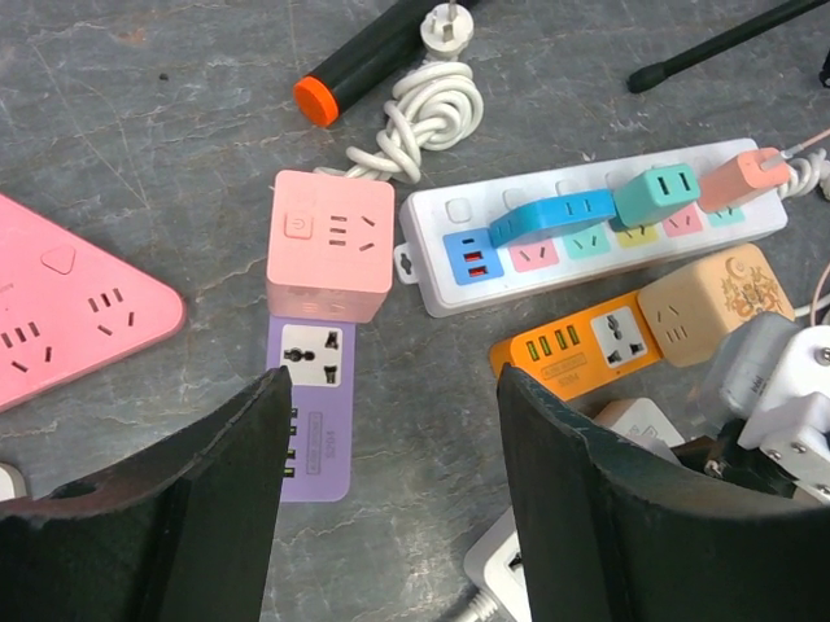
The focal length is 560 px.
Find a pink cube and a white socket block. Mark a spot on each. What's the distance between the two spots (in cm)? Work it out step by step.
Pink cube: pixel (331, 236), depth ~ 26.9 cm
White socket block: pixel (594, 253), depth ~ 37.8 cm
Offset across the image ~ 16.3 cm
Depth offset = 37.8 - 26.9 = 10.9 cm
Total distance = sqrt(offset across the image**2 + depth offset**2) = sqrt(16.3**2 + 10.9**2) = 19.6 cm
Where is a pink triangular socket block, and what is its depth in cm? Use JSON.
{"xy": [17, 307], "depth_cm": 27.6}
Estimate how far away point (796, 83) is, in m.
0.519
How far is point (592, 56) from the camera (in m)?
0.461
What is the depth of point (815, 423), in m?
0.157
